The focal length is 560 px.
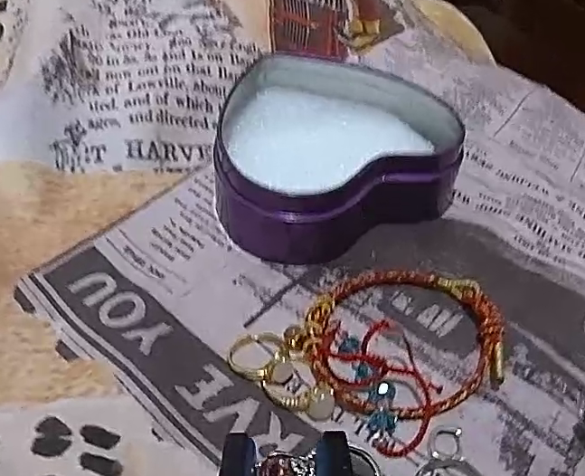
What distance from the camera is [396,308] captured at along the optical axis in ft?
0.595

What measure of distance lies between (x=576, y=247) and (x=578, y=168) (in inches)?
2.69

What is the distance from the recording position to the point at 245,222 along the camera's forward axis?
193mm

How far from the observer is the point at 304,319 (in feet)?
0.578

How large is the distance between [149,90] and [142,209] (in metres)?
0.068

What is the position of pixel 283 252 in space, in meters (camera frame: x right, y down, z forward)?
(-0.003, 0.005, 0.197)

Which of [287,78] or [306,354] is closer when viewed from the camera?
[306,354]

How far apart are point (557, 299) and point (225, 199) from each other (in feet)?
0.409

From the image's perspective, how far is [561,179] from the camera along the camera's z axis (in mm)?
250

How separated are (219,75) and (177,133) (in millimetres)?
46

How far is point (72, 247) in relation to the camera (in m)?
0.193

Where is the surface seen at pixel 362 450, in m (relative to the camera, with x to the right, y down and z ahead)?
(0.019, 0.057, 0.143)

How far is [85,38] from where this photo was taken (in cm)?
25.8

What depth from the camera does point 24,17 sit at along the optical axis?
0.259 m

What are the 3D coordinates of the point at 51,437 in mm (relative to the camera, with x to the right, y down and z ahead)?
(-64, 51, 129)

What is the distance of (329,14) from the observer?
1.145 ft

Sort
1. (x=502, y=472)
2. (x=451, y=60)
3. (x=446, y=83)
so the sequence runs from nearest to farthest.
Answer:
1. (x=502, y=472)
2. (x=446, y=83)
3. (x=451, y=60)

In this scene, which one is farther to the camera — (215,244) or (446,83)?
(446,83)

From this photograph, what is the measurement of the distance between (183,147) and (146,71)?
0.050 metres

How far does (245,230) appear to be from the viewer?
0.644 feet

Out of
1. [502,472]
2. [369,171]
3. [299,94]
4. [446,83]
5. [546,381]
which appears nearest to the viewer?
[502,472]

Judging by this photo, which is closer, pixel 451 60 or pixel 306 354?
pixel 306 354

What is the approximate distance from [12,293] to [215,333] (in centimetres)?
7.0
